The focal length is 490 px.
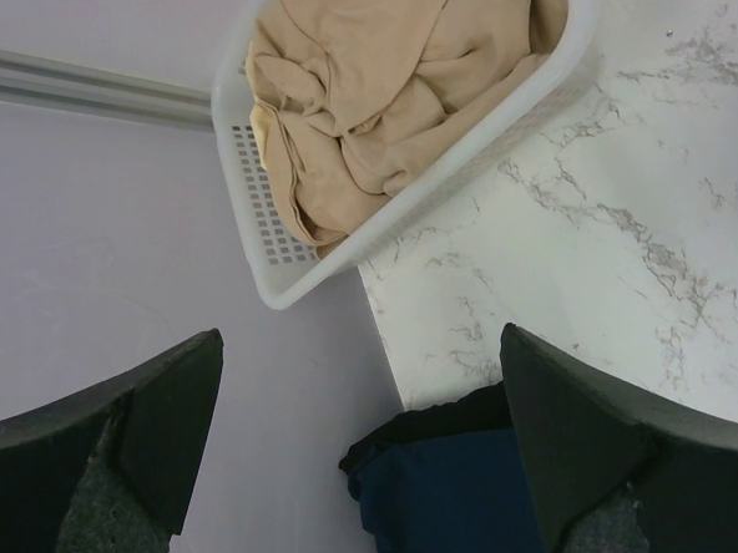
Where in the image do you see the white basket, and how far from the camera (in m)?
[458, 165], 0.275 m

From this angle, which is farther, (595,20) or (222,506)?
(222,506)

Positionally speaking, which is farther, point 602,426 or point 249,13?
point 249,13

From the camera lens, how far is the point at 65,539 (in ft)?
0.236

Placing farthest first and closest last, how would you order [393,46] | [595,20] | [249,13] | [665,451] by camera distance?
[249,13], [393,46], [595,20], [665,451]

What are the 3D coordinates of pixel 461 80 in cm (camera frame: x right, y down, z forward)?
(6.3, -13.3, 33.0)

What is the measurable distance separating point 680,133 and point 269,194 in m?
0.348

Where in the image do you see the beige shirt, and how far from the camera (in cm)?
(395,89), 36.2 cm

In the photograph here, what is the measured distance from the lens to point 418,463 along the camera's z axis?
1.236ft

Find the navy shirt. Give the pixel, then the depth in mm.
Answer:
[445, 501], 355 mm

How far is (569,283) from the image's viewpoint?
13.31 inches

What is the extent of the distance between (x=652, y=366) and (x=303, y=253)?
0.307m

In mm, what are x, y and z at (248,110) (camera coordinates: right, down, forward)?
(-127, -176, 514)

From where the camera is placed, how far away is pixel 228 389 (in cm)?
43.0

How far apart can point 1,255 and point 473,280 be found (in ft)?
1.203

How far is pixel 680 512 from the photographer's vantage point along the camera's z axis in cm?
6.5

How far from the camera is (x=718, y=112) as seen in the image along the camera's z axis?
269 millimetres

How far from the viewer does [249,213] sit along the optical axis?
47.5 centimetres

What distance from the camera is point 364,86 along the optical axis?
382 millimetres

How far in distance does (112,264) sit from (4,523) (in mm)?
395
